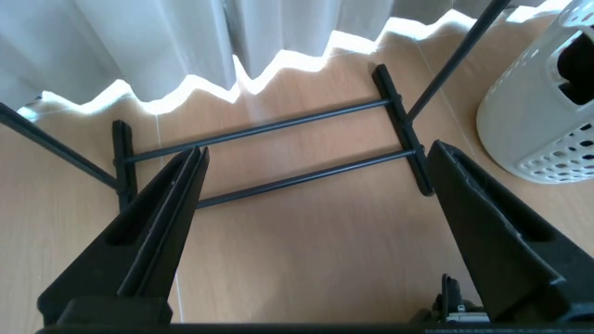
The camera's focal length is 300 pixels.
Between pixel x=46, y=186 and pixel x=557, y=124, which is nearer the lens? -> Pixel x=557, y=124
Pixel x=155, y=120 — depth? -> 83.3 centimetres
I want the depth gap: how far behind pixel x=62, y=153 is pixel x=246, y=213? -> 22.5 centimetres
